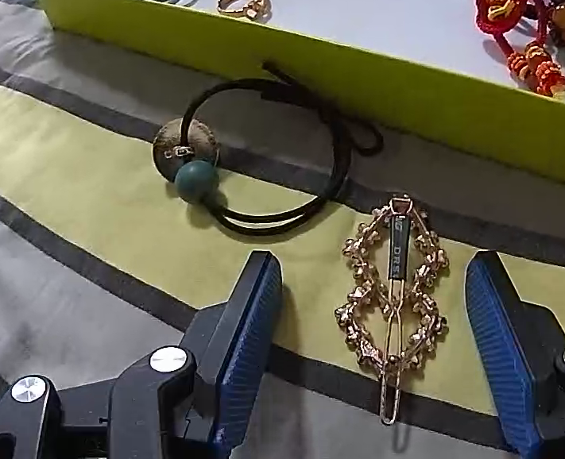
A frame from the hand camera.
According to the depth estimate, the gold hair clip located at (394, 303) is 12.2 cm from the camera.
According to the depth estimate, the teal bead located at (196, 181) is 14.3 cm from the camera.
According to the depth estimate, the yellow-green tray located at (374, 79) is 12.8 cm from the camera.
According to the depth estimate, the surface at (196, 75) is 17.6 cm from the camera.
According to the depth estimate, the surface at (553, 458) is 6.5 cm from the camera.
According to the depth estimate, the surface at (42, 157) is 17.3 cm from the camera.
